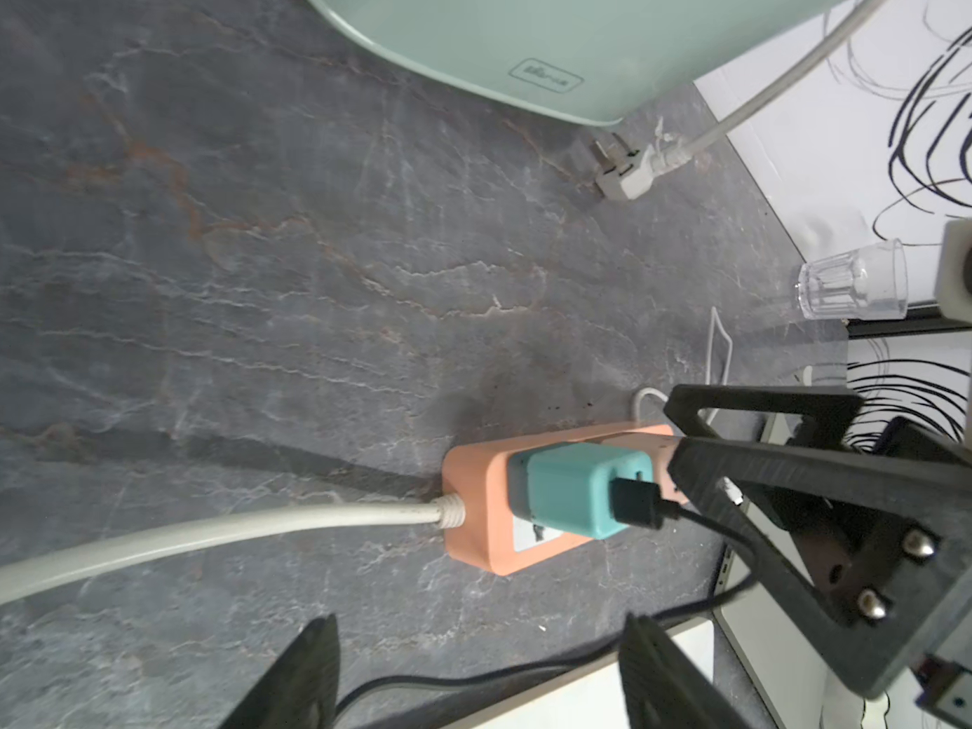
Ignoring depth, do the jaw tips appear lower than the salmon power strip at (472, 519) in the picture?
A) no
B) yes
B) yes
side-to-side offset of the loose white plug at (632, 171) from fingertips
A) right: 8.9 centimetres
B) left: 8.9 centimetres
A) right: 8.9 centimetres
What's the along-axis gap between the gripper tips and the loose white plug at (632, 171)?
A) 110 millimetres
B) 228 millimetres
B) 228 millimetres
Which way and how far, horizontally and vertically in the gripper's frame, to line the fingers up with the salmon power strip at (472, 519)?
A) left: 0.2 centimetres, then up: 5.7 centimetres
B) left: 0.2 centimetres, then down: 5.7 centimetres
B) left: 0.2 centimetres, then down: 5.7 centimetres
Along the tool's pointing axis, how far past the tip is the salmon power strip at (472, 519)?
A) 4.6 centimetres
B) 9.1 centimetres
B) 9.1 centimetres
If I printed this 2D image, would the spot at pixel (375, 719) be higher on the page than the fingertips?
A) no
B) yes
A) no
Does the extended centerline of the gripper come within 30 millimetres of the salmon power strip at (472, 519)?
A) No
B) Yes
A) No
